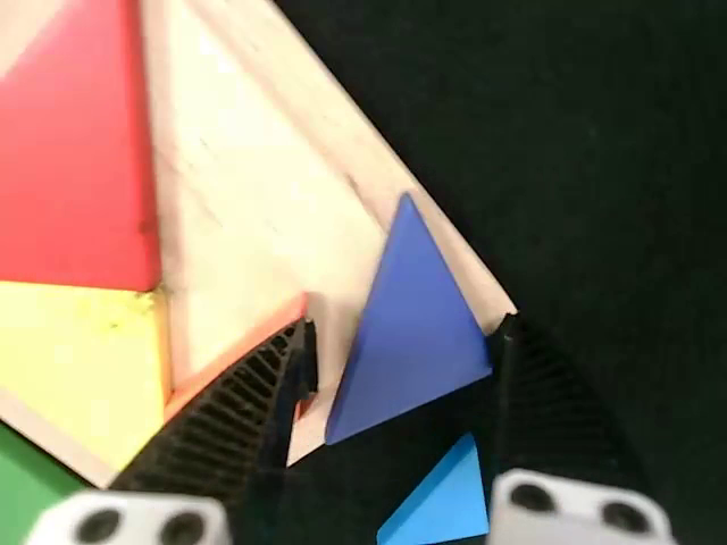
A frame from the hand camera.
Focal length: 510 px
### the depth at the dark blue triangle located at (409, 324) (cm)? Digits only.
12.9

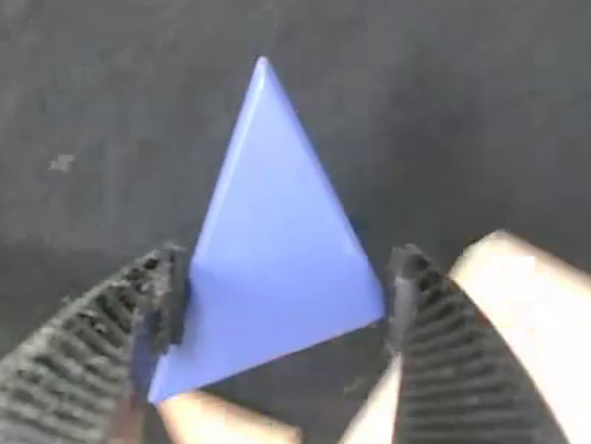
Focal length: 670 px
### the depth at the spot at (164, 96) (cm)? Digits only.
16.7

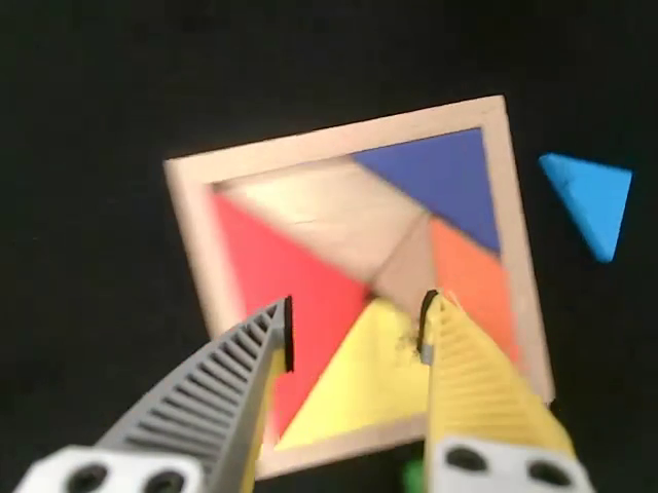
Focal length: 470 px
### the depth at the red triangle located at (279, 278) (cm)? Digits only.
17.5

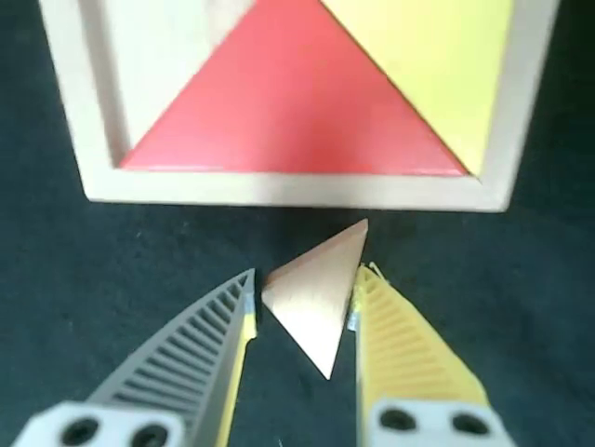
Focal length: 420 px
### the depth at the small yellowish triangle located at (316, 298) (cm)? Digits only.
12.4

